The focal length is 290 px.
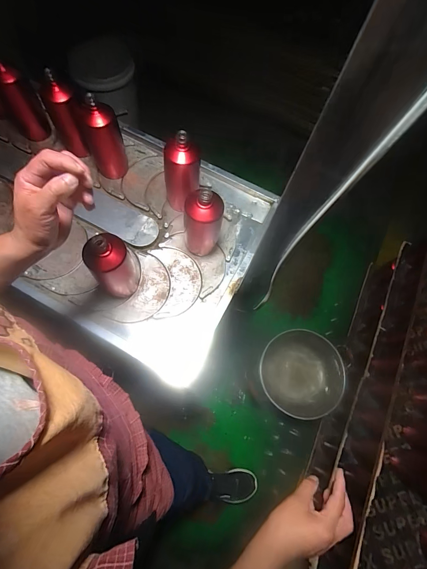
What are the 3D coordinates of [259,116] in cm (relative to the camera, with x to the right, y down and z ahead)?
(27.9, -101.5, 178.1)

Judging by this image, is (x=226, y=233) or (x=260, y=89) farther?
(x=260, y=89)

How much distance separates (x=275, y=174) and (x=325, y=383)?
1.52 m

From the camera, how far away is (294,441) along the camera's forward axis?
1400 mm

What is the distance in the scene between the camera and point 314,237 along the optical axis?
1448 millimetres

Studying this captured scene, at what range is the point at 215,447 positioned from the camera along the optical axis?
3.945 ft

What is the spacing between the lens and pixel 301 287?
149.6cm

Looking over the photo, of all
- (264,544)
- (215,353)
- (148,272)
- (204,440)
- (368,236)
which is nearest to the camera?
(264,544)

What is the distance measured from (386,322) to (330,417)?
1.482 ft

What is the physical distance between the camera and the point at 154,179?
31.88 inches

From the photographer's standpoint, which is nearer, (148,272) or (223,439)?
(148,272)

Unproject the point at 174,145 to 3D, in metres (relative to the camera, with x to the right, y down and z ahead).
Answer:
(-0.080, -0.289, 0.612)

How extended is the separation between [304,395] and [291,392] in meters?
0.05

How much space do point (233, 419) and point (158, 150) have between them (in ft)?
3.40

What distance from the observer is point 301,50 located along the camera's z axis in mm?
1300

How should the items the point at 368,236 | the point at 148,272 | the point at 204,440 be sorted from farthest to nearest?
the point at 368,236 → the point at 204,440 → the point at 148,272

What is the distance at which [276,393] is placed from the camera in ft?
3.92

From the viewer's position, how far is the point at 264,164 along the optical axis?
6.803 feet

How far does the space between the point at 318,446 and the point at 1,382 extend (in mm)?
1171

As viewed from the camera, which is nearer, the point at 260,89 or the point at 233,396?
the point at 233,396

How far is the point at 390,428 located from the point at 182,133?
87.0 centimetres

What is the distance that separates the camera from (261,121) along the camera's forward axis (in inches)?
70.96

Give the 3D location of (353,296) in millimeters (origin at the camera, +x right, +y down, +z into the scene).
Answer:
(797, 69, 1676)
